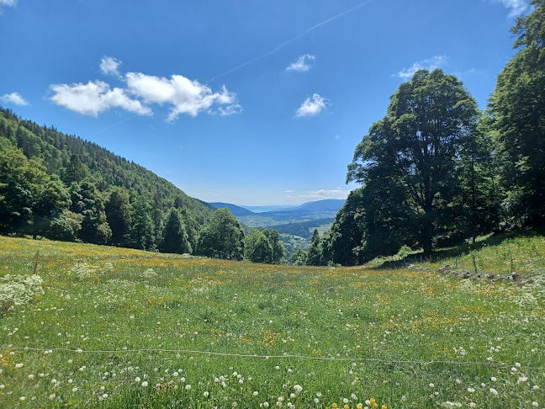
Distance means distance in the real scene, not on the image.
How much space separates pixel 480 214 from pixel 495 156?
22.6 feet

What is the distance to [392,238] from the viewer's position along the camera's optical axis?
30.5 m

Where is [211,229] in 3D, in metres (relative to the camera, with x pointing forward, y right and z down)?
(78.50, -17.89, 7.28)

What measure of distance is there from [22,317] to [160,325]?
4.46 m

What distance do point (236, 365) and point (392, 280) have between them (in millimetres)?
16985

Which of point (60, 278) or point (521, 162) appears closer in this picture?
point (60, 278)

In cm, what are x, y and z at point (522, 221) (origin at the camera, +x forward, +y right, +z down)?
(2770, 2590, 178)

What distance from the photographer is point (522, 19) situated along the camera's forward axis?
25.2m

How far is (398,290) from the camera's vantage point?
52.0 feet

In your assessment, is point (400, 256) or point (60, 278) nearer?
point (60, 278)

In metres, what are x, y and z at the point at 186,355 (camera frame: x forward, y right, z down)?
(6.56, -2.11, 3.70)

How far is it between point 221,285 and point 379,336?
37.6 feet

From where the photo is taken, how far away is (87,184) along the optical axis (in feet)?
228

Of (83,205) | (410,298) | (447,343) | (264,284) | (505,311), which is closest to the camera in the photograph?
(447,343)

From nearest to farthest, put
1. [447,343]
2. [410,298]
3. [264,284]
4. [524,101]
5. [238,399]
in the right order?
[238,399] → [447,343] → [410,298] → [264,284] → [524,101]

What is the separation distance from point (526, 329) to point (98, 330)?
1285cm

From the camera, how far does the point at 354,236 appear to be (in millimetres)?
65562

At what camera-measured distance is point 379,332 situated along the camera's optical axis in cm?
896

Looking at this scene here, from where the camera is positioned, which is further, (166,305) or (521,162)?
(521,162)

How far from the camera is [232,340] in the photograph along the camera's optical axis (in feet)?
27.3

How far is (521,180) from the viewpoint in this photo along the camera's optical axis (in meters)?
25.1

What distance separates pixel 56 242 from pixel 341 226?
56.0 meters

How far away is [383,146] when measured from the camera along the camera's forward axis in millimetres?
32219
